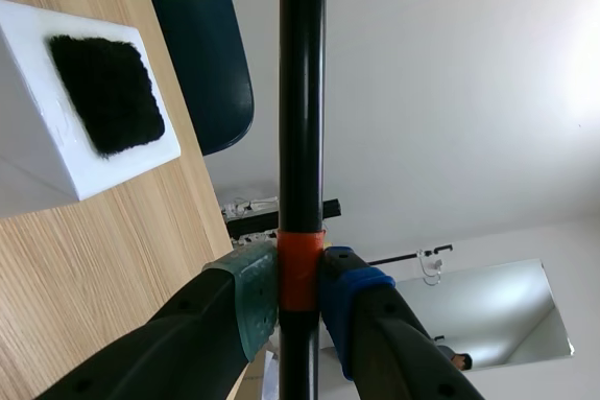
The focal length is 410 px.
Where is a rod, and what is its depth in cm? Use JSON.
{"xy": [302, 125], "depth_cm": 11.2}
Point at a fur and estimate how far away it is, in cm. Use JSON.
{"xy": [106, 90], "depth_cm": 26.4}
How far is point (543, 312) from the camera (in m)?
2.468
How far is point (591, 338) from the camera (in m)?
2.327
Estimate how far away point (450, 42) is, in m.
1.457
